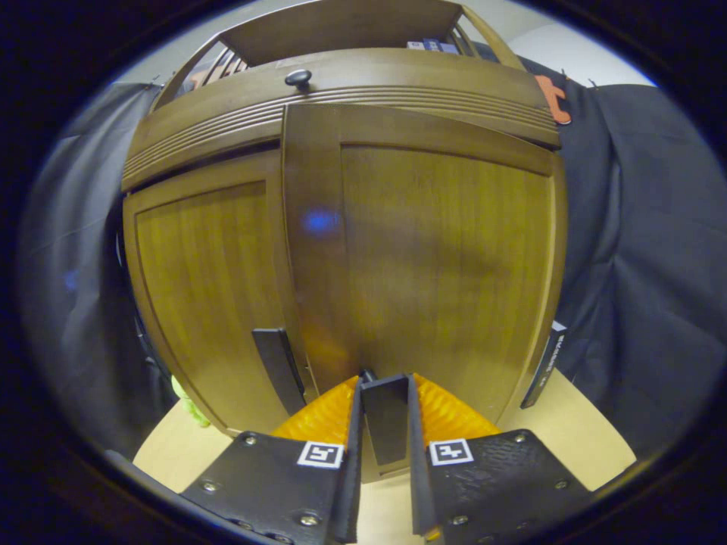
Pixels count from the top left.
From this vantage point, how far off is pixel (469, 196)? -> About 0.153 meters
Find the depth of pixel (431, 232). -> About 0.156 meters
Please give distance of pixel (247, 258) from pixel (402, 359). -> About 0.152 meters
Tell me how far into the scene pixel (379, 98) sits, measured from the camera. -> About 0.147 meters
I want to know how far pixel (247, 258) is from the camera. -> About 0.178 meters
